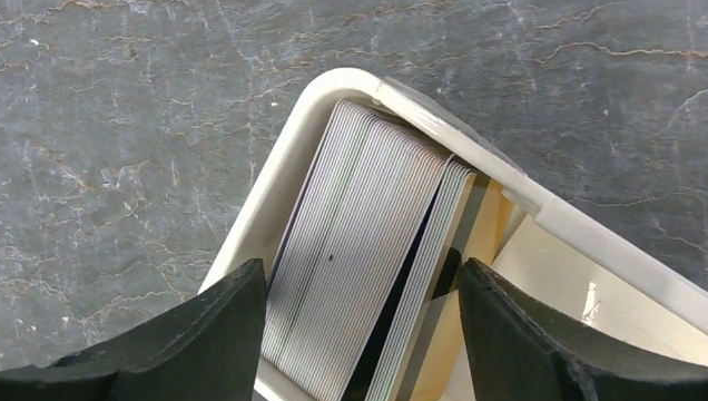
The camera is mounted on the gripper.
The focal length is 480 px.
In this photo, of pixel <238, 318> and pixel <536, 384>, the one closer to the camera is pixel <536, 384>.
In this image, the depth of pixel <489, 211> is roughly 14.4 cm.
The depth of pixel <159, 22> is 22.3 cm.
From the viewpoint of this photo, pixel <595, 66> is 16.1 cm away.
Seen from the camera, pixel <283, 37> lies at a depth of 20.2 cm.
